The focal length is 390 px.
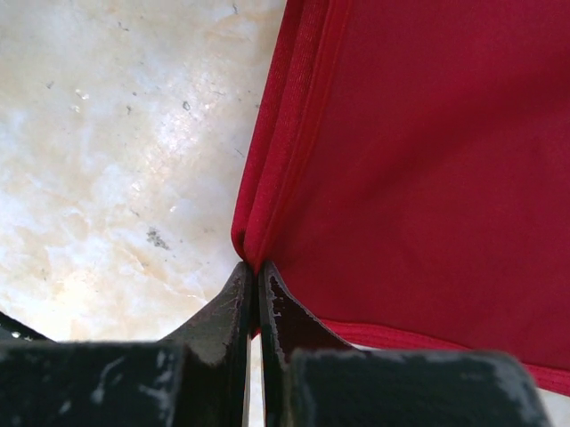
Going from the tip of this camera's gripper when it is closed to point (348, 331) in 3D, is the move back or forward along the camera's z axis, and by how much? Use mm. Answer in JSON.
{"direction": "forward", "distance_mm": 38}

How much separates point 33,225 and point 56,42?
3.04 inches

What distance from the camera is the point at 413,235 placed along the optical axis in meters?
0.171

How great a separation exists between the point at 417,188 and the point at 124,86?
0.125 meters

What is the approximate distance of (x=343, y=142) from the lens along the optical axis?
6.04 inches

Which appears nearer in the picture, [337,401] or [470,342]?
[337,401]

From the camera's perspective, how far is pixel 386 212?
0.167 meters

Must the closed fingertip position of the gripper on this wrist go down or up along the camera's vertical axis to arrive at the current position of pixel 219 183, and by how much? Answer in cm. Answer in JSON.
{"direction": "up", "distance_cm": 3.4}

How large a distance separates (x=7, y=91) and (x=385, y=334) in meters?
0.195

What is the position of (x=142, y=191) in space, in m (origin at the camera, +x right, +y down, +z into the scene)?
(-0.060, -0.009, 0.160)

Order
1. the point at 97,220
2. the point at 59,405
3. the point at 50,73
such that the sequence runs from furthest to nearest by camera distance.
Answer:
1. the point at 97,220
2. the point at 50,73
3. the point at 59,405

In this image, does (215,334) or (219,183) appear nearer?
(215,334)

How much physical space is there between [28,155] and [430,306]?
0.623 ft

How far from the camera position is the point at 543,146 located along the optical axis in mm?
159

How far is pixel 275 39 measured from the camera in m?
0.142

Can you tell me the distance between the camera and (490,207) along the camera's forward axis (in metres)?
0.168

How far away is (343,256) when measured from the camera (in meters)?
0.172

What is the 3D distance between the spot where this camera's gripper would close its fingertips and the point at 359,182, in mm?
54

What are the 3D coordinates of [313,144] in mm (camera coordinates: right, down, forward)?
(11, -27, 152)

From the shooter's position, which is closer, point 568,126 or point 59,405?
point 59,405

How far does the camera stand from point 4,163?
0.152m

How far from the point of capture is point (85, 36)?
0.138 meters

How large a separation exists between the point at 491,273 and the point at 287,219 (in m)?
0.099

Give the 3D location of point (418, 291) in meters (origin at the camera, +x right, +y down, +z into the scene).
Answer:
(0.062, 0.036, 0.182)

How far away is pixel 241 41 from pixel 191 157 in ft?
0.159

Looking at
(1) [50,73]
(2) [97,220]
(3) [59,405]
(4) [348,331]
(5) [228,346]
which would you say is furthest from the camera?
(4) [348,331]

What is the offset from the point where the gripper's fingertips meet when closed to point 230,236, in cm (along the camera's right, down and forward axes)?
(-1.3, -1.2, 2.0)
